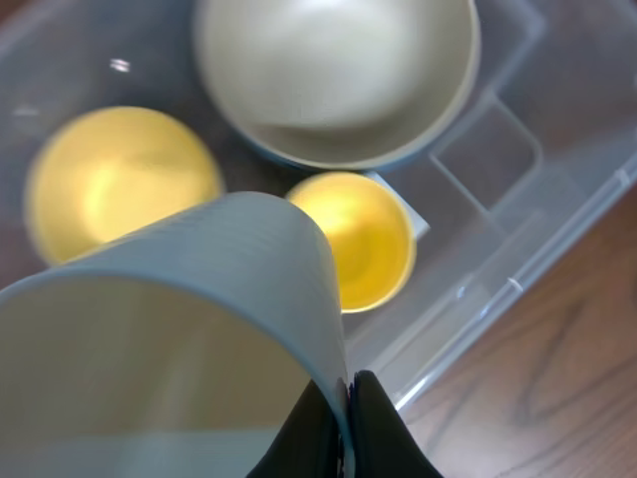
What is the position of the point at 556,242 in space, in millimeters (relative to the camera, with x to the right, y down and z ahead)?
(196, 3, 346)

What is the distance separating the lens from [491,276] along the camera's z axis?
0.344 metres

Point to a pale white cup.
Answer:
(159, 345)

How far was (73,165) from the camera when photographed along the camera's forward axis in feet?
0.973

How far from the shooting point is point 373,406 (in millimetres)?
74

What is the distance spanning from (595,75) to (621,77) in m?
0.024

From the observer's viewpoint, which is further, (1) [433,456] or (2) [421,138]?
(1) [433,456]

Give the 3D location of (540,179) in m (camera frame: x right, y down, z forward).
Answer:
(0.186, -0.049, 0.352)

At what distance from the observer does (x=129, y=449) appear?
0.107m

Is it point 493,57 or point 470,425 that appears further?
point 493,57

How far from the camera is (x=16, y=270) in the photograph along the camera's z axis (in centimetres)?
34.7

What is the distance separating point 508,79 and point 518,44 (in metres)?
0.033

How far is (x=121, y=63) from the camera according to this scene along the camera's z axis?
360mm

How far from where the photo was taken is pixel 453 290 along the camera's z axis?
34.3 centimetres

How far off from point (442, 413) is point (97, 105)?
37.3 cm

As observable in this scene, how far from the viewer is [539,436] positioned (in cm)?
33.3

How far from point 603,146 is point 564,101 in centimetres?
5.0

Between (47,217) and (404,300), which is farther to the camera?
(404,300)

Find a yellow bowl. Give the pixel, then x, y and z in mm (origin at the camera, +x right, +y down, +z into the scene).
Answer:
(120, 179), at (-145, -43, 320)
